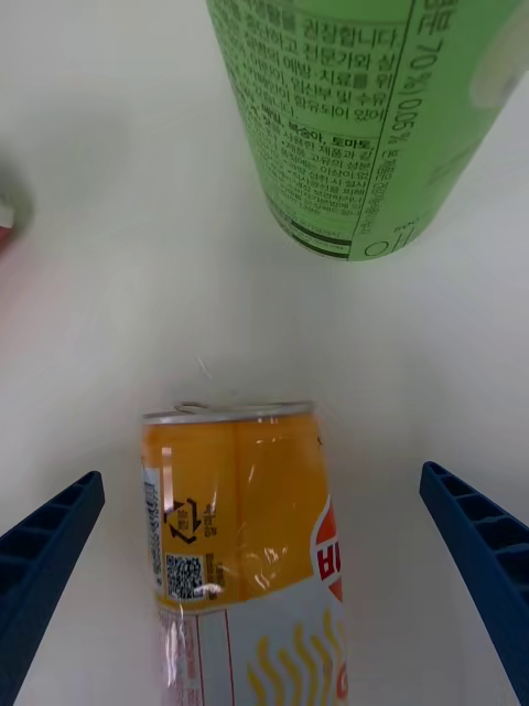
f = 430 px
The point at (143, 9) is 0.000 meters above the table.
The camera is 0.155 meters above the table.
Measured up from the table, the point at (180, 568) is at 0.053 meters.
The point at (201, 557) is 0.054 meters above the table.
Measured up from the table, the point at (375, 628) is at 0.000 meters.
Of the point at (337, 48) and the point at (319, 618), the point at (337, 48) is higher.
